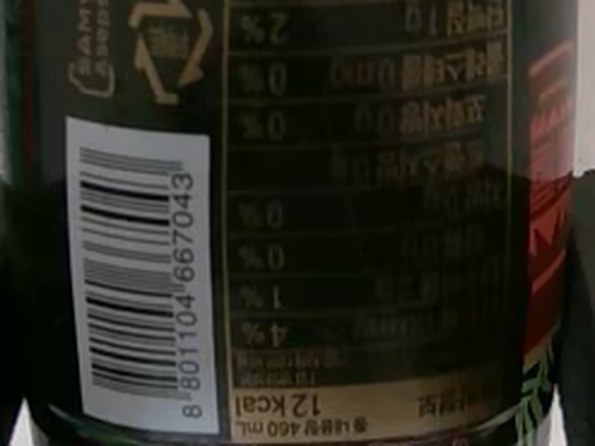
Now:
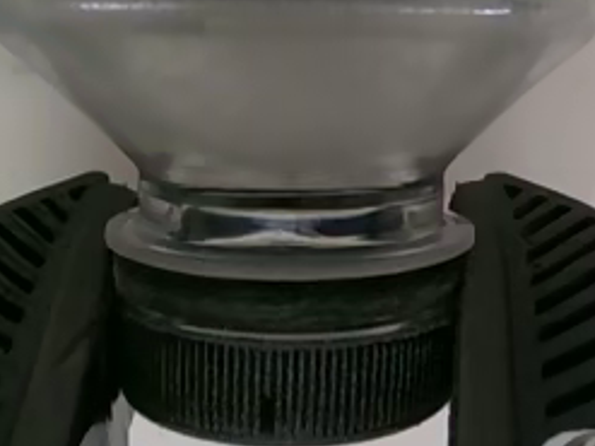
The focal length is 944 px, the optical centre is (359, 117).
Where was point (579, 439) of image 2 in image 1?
on the gripper
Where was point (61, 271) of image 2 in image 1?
on the gripper
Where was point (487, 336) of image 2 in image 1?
on the gripper
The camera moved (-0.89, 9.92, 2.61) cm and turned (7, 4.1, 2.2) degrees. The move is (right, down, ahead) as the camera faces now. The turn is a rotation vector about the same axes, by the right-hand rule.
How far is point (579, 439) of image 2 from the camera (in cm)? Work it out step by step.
Match in image 1: it moves with the camera, so can't triangulate
Estimated depth ≈ 7.0 cm
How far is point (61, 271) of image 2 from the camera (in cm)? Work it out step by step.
Match in image 1: it moves with the camera, so can't triangulate
Estimated depth ≈ 10.1 cm
